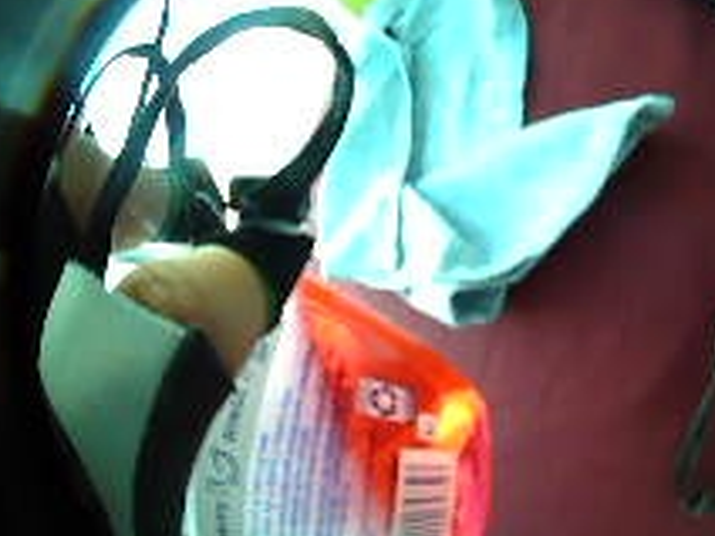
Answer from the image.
Q1. Along the viewing direction, how far away is pixel (605, 99) (cm)? Roughly is fine.
A1. roughly 8 centimetres

Q2. Next, the distance between pixel (682, 311) and pixel (642, 406). Measure in cm. Roughly is fine.
A2. roughly 5 centimetres

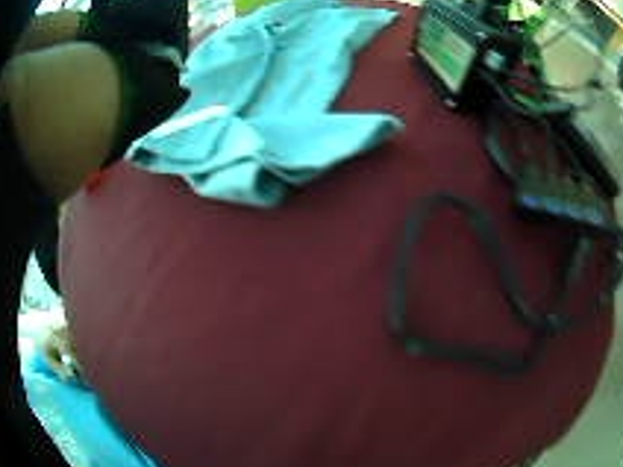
Q3. Along the viewing direction, how far away is pixel (383, 251) (cm)? Roughly is fine.
A3. roughly 17 centimetres

Q4. Next, the distance between pixel (489, 201) and pixel (251, 227). Measure in cm. Roughly is fine.
A4. roughly 20 centimetres

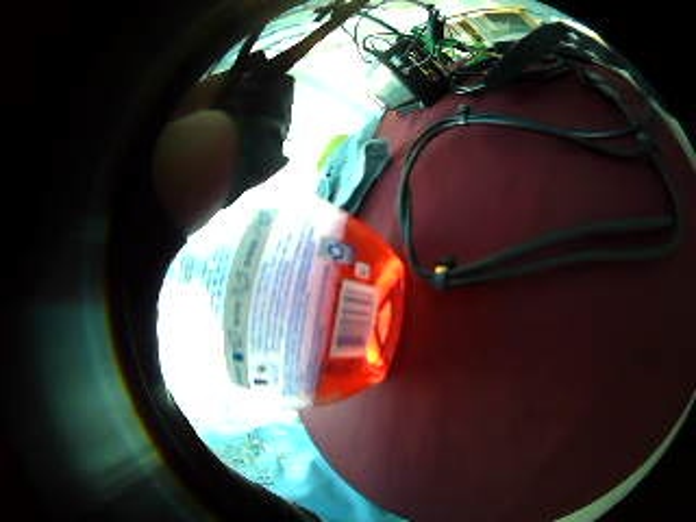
Q5. Along the viewing direction, how far away is pixel (427, 373) (cm)? Roughly is fine.
A5. roughly 8 centimetres

Q6. Next, the distance between pixel (394, 190) and pixel (409, 327). Measure in cm. Roughly is fine.
A6. roughly 12 centimetres

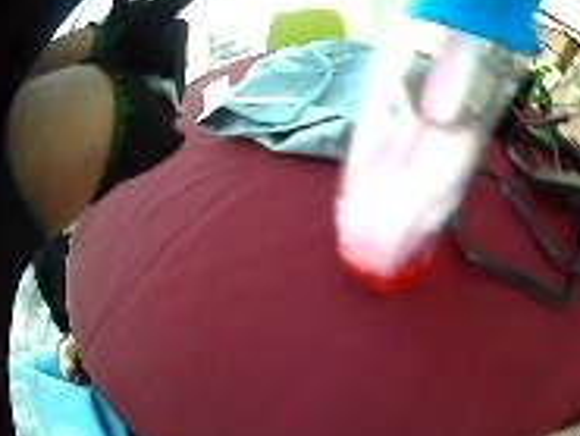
Q7. Along the viewing direction, how far away is pixel (155, 246) (cm)? Roughly is fine.
A7. roughly 24 centimetres

Q8. Next, the distance between pixel (155, 246) and pixel (161, 202). Measure in cm. Roughly is fine.
A8. roughly 6 centimetres

